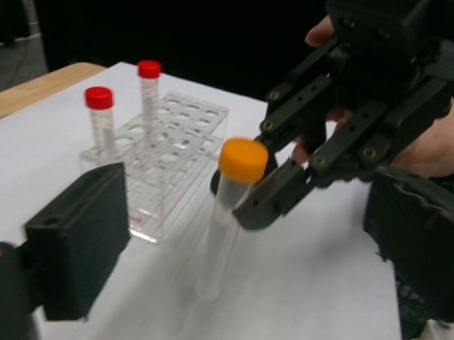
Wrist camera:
how wide would u say the orange cap at (244, 153) is
(in inches)
Answer:
~0.8 inches
Work out how far the orange cap at (244, 153) is from the camera's viewpoint. (in inches)
Answer:
~5.3 inches
How far is the red cap at (98, 94) from where the picture was taken? (in inches)
Answer:
~9.0 inches
